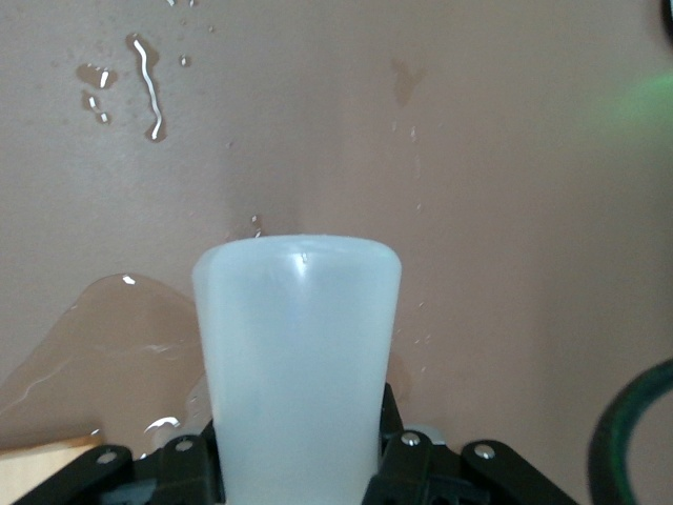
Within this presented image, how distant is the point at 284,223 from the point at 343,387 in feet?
0.70

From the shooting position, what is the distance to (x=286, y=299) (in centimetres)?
10.4

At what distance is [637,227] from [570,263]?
102 millimetres

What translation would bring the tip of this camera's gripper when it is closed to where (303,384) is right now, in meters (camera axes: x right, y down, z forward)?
(0.002, -0.027, -0.062)

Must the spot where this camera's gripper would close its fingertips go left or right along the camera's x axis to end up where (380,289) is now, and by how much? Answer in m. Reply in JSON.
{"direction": "right", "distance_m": 0.022}

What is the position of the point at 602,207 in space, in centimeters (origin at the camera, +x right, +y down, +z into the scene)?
(26.8, -4.7, 41.1)

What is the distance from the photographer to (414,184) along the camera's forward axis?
13.50 inches

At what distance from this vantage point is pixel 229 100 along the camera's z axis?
0.29 metres

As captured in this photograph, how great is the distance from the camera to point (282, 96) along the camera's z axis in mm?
306

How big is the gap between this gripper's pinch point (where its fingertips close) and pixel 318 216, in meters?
0.18

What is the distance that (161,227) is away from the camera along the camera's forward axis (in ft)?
0.92

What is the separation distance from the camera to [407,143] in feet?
1.12

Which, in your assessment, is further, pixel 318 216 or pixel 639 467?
pixel 639 467

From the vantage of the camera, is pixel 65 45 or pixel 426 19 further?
pixel 426 19

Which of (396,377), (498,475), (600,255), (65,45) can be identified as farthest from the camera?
(600,255)

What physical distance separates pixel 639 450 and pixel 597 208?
261 millimetres

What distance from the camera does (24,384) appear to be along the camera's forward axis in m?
0.25

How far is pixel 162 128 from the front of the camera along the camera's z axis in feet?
0.92

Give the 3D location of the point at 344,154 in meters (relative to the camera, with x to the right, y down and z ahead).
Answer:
(0.004, -0.079, 0.322)

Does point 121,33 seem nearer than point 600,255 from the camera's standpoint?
Yes

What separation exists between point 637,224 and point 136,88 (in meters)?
0.49

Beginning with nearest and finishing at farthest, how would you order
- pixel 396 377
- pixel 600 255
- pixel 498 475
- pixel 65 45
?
1. pixel 498 475
2. pixel 65 45
3. pixel 396 377
4. pixel 600 255

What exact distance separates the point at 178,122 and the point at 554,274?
35.7 cm

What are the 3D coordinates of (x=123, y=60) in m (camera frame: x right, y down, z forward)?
(-0.145, -0.131, 0.272)

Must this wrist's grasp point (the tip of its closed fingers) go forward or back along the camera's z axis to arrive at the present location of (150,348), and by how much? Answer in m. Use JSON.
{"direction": "forward", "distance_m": 0.113}

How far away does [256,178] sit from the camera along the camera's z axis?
300 mm

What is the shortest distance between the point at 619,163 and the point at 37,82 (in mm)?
511
